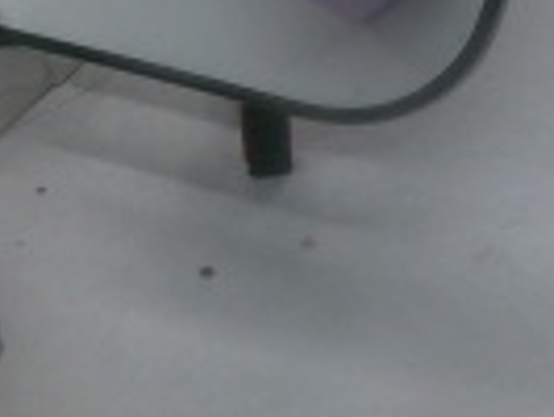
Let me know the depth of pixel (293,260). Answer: About 19cm.
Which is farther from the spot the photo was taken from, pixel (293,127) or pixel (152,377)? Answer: Pixel (293,127).
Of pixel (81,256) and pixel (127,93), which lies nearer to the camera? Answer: Pixel (81,256).
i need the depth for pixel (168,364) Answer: About 17cm.
